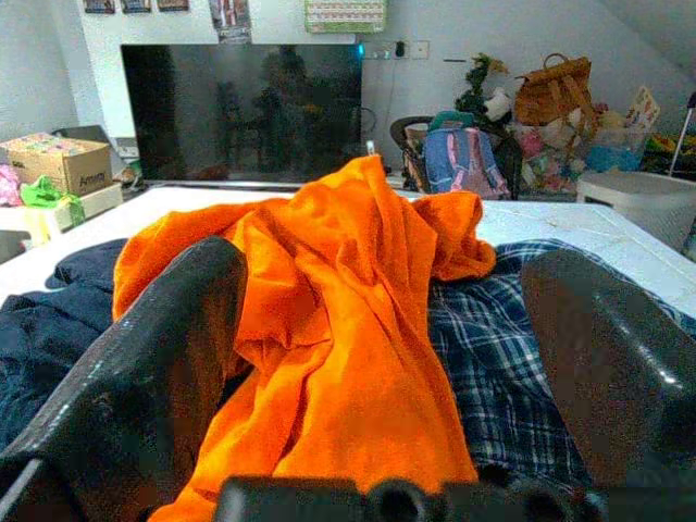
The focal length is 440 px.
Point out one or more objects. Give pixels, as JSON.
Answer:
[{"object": "dark television", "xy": [239, 109]}]

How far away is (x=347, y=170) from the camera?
0.862 ft

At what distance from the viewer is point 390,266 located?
0.20 metres

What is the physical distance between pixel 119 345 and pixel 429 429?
117 millimetres

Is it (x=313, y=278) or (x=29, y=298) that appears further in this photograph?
(x=29, y=298)

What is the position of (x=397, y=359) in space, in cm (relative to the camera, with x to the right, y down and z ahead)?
(2.0, 3.8, 16.5)

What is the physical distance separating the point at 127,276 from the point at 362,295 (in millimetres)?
119

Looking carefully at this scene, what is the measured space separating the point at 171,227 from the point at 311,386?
12.2cm

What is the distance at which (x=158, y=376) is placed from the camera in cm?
6.2

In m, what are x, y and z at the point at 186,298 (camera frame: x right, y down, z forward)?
(-0.027, 0.007, 0.075)

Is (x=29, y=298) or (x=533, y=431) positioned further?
(x=29, y=298)

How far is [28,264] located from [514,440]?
0.53 metres

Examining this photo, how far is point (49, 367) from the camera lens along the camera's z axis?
0.24m

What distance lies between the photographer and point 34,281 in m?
0.45

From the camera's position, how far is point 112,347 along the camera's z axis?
63 mm

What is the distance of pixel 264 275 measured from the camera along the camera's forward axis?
0.20 m

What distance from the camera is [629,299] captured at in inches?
2.98

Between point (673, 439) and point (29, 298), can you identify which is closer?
point (673, 439)
